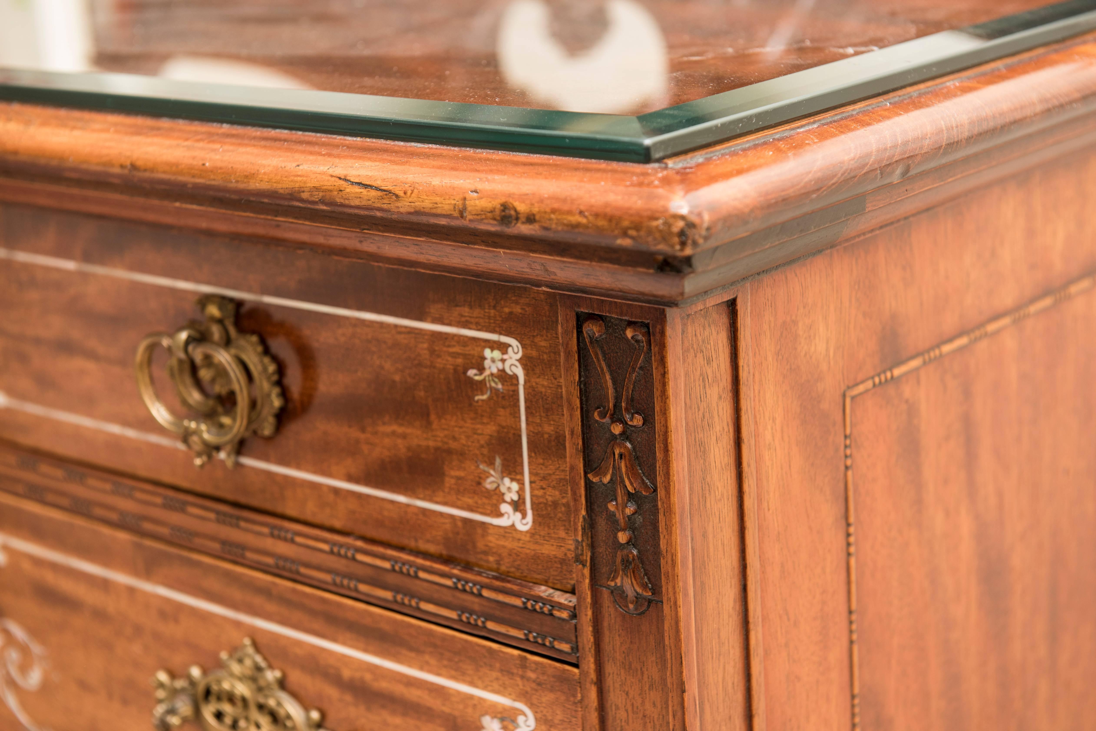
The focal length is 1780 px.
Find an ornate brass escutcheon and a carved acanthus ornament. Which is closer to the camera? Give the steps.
Ornate brass escutcheon: pixel (214, 382), depth ≈ 82.5 cm
Carved acanthus ornament: pixel (622, 465), depth ≈ 67.9 cm
Comparison: 67.9 < 82.5
Closer to the camera: carved acanthus ornament
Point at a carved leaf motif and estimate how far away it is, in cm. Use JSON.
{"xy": [630, 581], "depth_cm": 69.0}
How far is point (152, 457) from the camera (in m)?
0.883
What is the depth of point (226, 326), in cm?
80.8
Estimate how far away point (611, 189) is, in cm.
61.1
